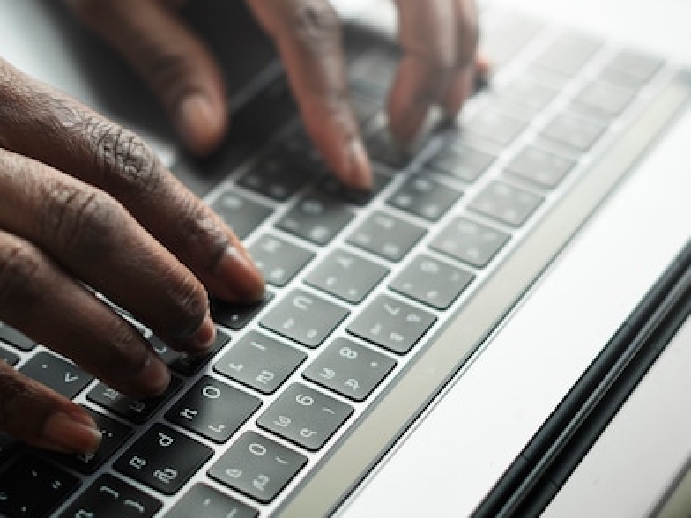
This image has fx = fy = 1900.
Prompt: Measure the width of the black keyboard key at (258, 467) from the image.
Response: Roughly 0.6 inches

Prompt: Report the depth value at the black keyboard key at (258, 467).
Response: Roughly 15.9 inches

